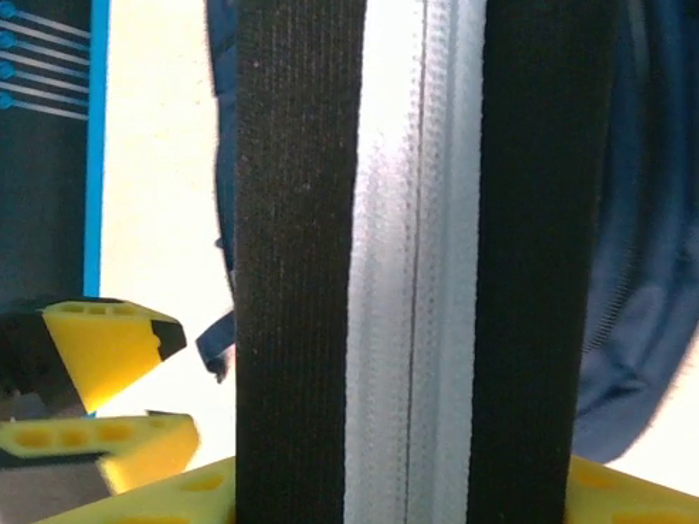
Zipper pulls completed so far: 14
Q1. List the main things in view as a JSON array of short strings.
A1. ["black fabric item with a silver-grey zipper", "navy blue fabric bag", "yellow and black gripper parts", "dark panel with a blue edge"]

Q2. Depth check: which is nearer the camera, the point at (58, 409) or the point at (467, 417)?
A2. the point at (467, 417)

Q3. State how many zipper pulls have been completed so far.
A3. 14 zipper pulls

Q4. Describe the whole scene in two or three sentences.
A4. A black fabric item with a light grey zipper running down its middle fills the centre of the view, close to the camera. Behind it is a navy blue fabric bag on a pale surface. Yellow and black gripper parts show at the lower left and along the bottom edge, and a dark panel with a bright blue border is at the upper left.

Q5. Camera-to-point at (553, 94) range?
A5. Roughly 61 mm from the viewpoint.

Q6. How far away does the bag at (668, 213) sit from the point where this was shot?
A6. Approximately 230 mm.

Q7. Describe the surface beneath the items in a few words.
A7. A pale, off-white surface

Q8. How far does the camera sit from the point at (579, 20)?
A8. Looks like 60 mm.

